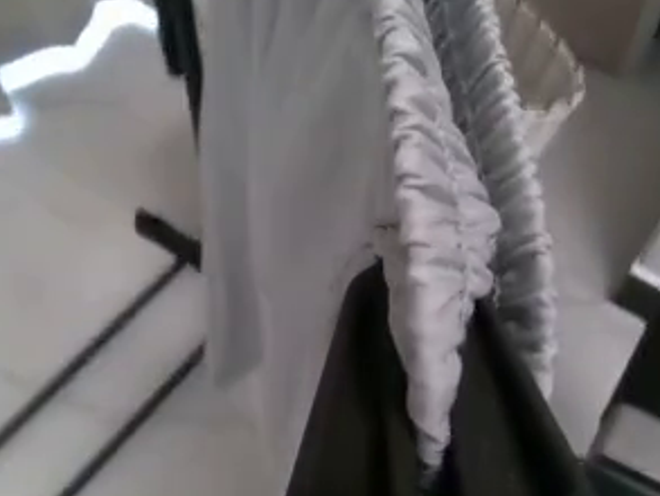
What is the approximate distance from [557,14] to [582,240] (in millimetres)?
564

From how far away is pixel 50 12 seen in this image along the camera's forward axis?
1.535 m

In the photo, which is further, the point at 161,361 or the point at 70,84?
the point at 70,84

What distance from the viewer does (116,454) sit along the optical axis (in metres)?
1.077

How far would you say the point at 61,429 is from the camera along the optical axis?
3.615ft

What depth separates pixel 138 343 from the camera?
119.1 centimetres

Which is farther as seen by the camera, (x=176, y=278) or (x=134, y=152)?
(x=134, y=152)

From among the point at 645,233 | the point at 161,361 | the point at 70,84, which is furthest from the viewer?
the point at 70,84

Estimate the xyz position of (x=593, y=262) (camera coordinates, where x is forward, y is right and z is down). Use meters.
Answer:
(1.322, 0.484, 0.027)

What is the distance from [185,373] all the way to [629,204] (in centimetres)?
89.1

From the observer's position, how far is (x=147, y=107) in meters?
1.537

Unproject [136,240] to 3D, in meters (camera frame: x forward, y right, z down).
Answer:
(1.322, -0.343, -0.013)

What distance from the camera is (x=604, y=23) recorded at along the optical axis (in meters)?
1.581

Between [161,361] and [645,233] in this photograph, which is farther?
[645,233]

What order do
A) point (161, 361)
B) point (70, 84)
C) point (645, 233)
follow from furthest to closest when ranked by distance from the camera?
point (70, 84) → point (645, 233) → point (161, 361)

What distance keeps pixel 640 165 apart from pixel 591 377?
19.99 inches

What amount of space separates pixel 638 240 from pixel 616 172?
6.52 inches

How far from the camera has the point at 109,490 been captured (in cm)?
104.5

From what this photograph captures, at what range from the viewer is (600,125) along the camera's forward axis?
152.9cm

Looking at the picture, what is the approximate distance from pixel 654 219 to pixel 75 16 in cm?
125.2

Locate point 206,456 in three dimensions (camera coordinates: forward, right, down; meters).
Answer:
(1.078, -0.183, 0.312)

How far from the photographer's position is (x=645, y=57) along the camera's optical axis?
65.78 inches

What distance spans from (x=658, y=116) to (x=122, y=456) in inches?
49.60
